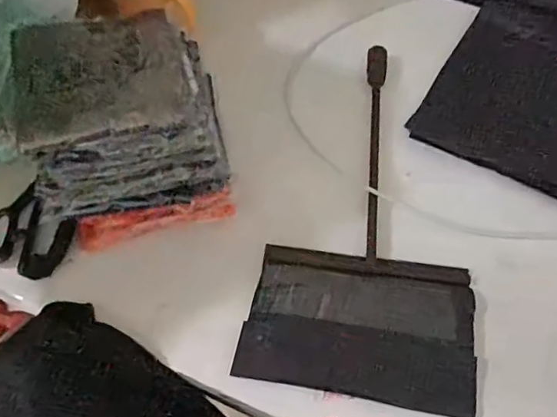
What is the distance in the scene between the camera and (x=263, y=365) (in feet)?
1.499

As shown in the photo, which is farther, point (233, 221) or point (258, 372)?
point (233, 221)

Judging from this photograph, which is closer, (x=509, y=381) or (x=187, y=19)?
(x=509, y=381)

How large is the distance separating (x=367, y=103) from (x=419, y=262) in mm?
198

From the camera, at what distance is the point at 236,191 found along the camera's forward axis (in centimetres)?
53.7

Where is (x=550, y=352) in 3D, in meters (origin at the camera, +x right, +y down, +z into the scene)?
(0.234, 0.124, 0.467)

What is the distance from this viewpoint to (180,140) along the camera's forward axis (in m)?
0.429

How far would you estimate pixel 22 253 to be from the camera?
520 mm

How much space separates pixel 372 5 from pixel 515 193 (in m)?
0.315

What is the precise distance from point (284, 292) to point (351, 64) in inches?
11.97

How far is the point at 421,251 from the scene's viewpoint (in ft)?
1.712

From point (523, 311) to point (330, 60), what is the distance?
0.352 meters

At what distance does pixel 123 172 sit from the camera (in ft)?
1.463

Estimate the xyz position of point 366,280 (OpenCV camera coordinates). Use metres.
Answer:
(0.079, 0.065, 0.495)

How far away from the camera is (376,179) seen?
0.554 m

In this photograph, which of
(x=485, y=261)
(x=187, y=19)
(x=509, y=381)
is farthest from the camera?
(x=187, y=19)

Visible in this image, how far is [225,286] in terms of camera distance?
508mm

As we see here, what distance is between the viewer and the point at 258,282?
50.0 cm

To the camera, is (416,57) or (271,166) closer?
(271,166)

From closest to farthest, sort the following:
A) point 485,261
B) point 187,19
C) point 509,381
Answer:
point 509,381, point 485,261, point 187,19

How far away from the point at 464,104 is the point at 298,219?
9.65 inches

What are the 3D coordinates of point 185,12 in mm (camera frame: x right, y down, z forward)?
(-104, -220, 623)

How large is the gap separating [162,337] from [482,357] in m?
0.275
